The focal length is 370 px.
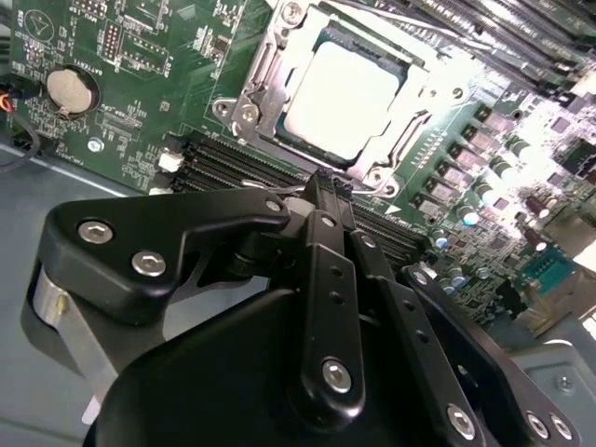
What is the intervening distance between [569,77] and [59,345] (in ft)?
0.66

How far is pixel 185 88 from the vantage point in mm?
171

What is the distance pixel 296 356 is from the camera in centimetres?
6.6

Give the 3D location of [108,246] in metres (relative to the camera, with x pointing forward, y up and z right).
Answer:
(0.071, -0.005, -0.036)

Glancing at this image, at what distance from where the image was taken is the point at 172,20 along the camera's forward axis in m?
0.16

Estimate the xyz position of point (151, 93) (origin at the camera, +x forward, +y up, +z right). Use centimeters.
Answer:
(17.3, 6.0, -6.8)

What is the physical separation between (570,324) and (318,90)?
0.18 m

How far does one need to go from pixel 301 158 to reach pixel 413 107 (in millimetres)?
58

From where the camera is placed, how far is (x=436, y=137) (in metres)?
0.18

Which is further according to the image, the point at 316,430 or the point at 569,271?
the point at 569,271

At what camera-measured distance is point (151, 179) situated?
0.20 meters

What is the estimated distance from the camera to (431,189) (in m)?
0.19

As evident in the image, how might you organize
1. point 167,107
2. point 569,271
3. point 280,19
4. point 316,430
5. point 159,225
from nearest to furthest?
point 316,430 → point 159,225 → point 280,19 → point 167,107 → point 569,271

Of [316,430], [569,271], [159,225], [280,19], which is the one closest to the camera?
[316,430]

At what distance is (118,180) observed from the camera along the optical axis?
19.8 centimetres

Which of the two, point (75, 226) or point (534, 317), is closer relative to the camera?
point (75, 226)

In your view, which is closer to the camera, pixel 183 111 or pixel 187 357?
pixel 187 357

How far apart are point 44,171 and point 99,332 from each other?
0.15 m

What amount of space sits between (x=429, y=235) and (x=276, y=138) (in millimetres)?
103

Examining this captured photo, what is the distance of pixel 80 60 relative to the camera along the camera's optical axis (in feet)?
0.55

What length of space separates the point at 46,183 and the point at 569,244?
10.39 inches

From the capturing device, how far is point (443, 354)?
0.264ft

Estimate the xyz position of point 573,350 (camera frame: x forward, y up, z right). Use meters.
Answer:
(0.187, -0.066, 0.142)
